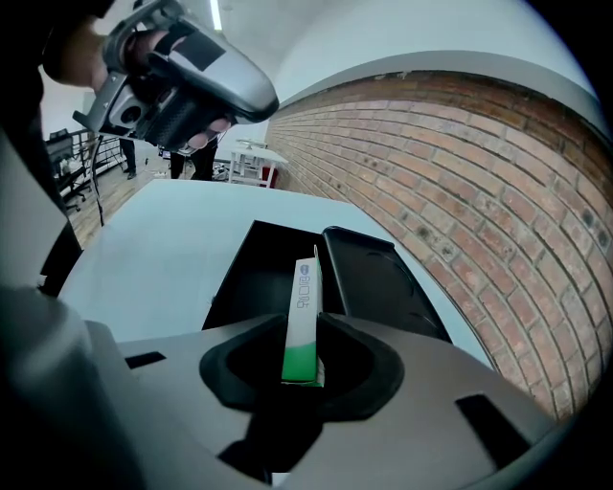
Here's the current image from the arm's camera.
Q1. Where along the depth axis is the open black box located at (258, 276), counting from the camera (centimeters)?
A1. ~19.8 cm.

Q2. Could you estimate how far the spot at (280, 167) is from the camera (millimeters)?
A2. ~1737 mm.

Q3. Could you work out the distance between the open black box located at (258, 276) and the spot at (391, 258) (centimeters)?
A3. ~20.4 cm.

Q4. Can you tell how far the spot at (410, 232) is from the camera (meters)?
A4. ~0.431 m.

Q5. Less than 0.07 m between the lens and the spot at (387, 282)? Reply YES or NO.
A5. NO.

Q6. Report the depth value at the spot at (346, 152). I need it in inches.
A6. ~27.7 in.

